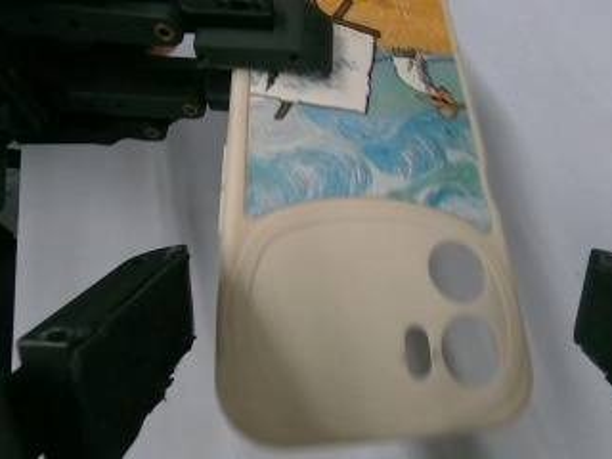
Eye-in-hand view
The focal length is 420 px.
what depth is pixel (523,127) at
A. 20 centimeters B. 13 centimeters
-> A. 20 centimeters
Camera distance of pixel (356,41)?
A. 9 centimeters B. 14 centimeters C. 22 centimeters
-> B. 14 centimeters
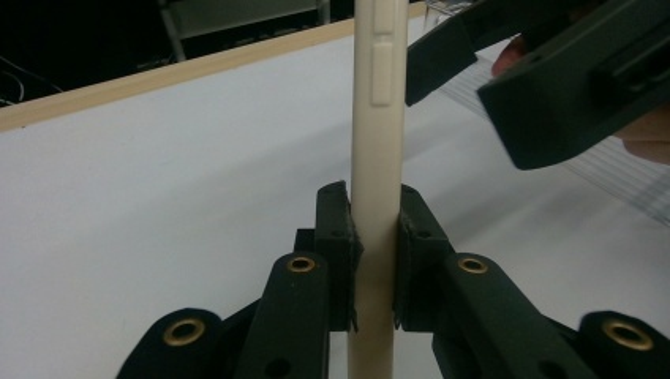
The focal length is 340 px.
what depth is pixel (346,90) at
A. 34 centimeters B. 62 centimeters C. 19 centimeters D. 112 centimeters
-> A. 34 centimeters
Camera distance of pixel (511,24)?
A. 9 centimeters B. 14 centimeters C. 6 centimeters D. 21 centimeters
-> B. 14 centimeters
